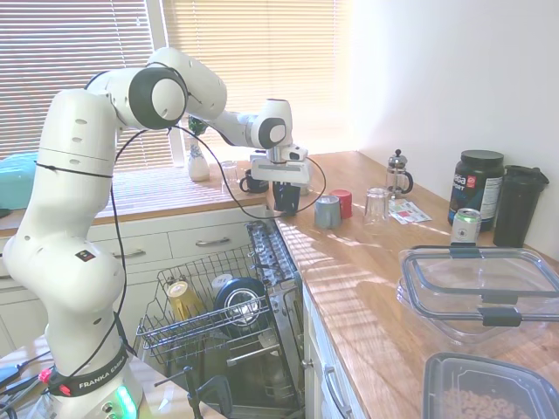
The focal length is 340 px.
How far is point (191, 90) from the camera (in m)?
0.680
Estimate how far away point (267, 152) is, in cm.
103.6
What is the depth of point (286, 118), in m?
0.983
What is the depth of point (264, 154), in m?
1.083
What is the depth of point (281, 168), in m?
1.066
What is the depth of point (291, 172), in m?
1.057
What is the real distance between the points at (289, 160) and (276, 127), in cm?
12.5
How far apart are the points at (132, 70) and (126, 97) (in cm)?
5.3
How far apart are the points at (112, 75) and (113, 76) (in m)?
0.007
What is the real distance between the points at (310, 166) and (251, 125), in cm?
23.6
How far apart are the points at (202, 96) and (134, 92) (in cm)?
17.5
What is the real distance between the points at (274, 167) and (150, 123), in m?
0.537
